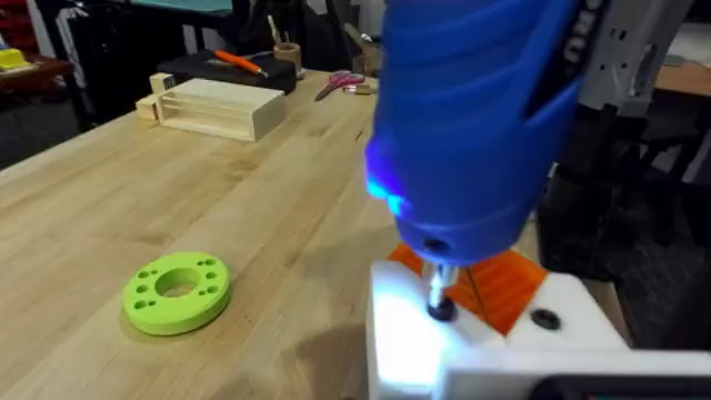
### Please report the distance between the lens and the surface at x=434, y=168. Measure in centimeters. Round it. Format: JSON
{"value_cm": 11}

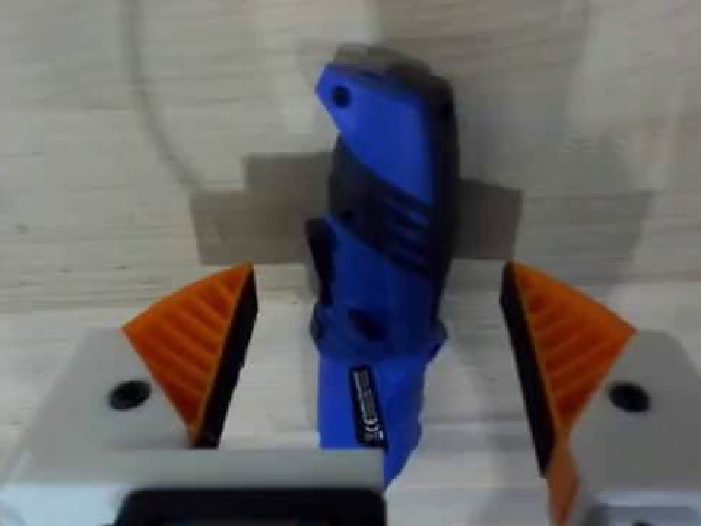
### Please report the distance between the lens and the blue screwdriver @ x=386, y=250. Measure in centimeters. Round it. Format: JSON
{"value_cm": 18}

